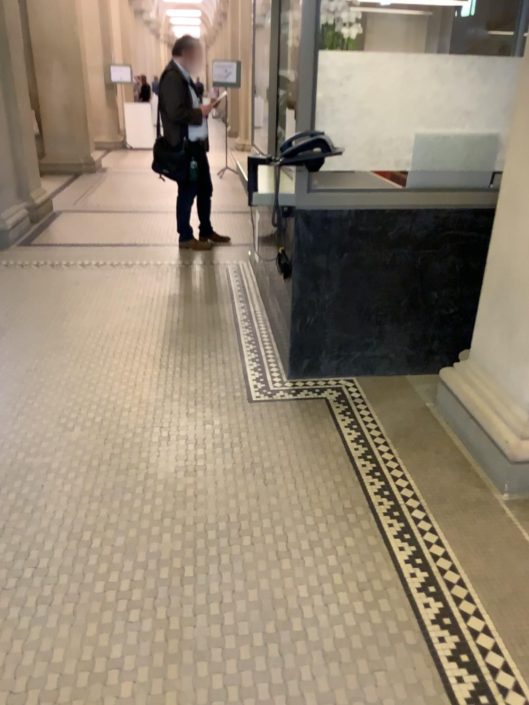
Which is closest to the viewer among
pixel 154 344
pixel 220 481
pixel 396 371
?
pixel 220 481

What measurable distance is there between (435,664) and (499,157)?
223 cm

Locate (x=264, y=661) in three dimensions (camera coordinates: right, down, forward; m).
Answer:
(0.00, 0.86, 1.61)

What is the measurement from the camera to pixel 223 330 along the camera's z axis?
3.80m

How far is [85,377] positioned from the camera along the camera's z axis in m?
3.15

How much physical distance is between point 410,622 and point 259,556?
52cm

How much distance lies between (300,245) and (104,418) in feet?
4.16

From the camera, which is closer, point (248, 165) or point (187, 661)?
point (187, 661)

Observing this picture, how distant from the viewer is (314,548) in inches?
79.1

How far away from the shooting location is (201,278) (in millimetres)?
4758

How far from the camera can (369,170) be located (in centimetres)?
278

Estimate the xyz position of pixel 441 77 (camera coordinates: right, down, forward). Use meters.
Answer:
(0.80, -1.24, 2.65)

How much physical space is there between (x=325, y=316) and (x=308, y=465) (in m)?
0.89

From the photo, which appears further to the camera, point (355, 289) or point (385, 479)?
point (355, 289)

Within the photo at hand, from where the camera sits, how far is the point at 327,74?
8.46 feet

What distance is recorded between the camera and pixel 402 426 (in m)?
2.73

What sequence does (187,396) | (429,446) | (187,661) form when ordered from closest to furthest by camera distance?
(187,661) → (429,446) → (187,396)

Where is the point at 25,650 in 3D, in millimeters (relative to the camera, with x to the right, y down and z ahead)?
(-673, 838, 1628)

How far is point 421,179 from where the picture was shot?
2824mm

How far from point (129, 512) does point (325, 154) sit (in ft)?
5.42

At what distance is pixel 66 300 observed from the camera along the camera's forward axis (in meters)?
4.25

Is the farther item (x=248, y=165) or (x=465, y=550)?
(x=248, y=165)

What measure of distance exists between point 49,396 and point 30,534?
1027 mm
